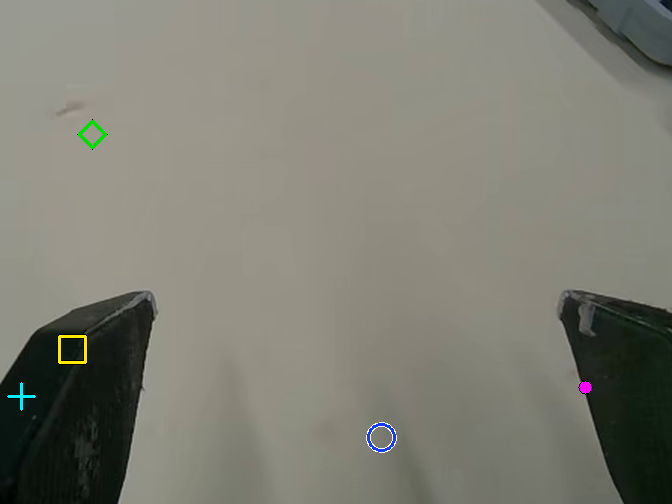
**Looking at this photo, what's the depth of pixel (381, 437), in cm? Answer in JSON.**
{"result_cm": 13.9}

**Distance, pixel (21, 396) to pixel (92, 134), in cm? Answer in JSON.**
{"result_cm": 14.9}

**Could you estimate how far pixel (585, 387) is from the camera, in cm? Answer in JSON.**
{"result_cm": 9.5}

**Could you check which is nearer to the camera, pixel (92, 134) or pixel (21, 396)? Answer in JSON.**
{"result": "pixel (21, 396)"}

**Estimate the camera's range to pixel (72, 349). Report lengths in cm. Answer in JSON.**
{"result_cm": 6.9}

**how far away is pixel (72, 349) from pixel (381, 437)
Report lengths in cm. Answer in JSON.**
{"result_cm": 8.8}

